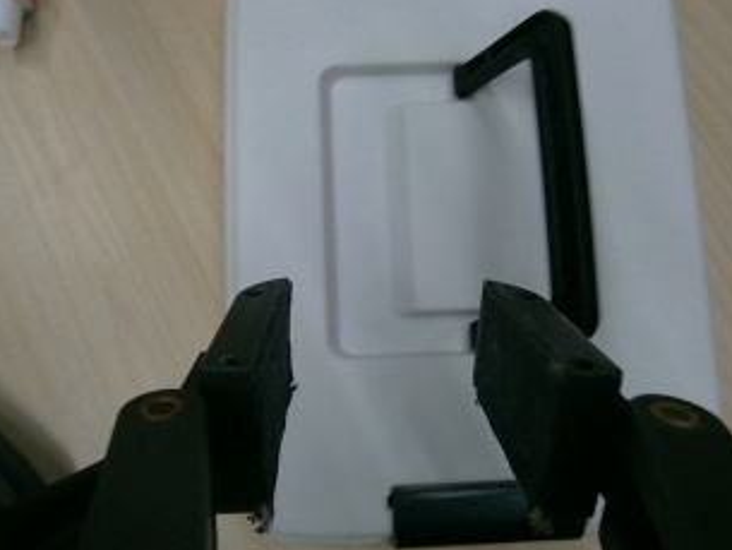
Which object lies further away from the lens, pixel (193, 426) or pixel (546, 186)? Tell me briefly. Pixel (546, 186) is more distant.
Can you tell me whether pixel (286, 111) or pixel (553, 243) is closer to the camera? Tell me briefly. Pixel (553, 243) is closer.
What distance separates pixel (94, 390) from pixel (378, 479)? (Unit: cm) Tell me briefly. 11.7 centimetres
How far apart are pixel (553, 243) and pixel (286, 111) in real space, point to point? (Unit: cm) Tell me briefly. I'd say 11.3 centimetres.
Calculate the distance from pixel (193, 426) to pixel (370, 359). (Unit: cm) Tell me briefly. Around 13.2 centimetres.
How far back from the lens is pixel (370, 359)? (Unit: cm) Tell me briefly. Somewhere near 19.3 centimetres.
